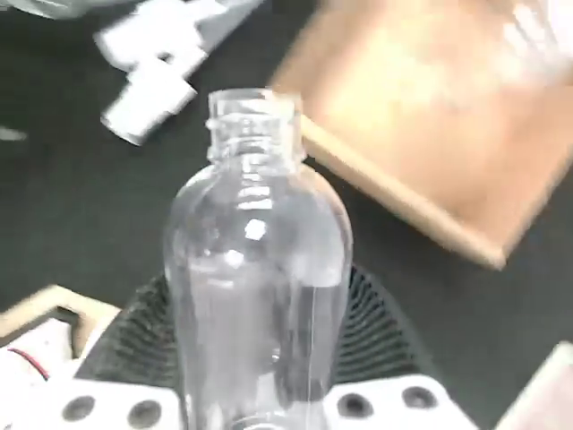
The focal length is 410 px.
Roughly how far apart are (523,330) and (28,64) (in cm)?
35.1

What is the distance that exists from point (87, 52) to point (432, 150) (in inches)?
7.96

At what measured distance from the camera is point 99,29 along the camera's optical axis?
20.4 cm

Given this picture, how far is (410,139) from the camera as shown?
249 millimetres

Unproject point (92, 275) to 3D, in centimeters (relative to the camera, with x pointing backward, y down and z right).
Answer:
(-22.1, 3.5, -10.2)

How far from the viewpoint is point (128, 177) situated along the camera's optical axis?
0.217m

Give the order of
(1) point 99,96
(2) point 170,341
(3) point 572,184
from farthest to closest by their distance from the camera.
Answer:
1. (3) point 572,184
2. (1) point 99,96
3. (2) point 170,341

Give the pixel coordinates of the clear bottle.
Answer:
[254, 268]

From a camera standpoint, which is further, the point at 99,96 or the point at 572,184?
the point at 572,184

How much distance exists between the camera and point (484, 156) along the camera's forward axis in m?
0.261

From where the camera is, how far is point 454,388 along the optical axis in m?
0.290

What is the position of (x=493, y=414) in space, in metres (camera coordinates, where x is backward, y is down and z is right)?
(-0.301, 0.151, 0.157)

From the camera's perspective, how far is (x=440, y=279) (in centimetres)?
27.3

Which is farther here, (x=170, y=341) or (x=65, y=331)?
(x=65, y=331)

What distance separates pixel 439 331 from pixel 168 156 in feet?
0.694

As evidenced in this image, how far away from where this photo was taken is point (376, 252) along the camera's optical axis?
0.259 metres

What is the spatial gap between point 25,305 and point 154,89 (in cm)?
13.3

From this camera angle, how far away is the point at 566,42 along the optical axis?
25.9 centimetres
